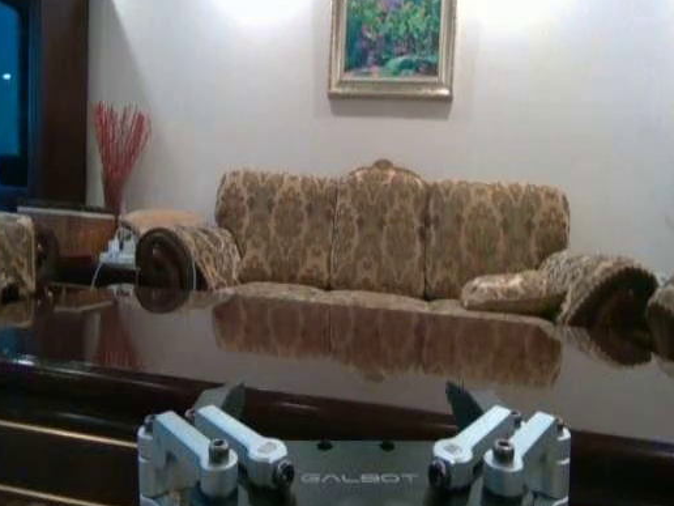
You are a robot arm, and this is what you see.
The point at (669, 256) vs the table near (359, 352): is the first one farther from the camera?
Yes
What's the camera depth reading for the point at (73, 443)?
The camera is 0.77 m from the point at (73, 443).
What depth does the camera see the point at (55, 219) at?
2.18 m from the camera.
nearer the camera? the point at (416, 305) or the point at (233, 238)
The point at (416, 305) is the nearer one.
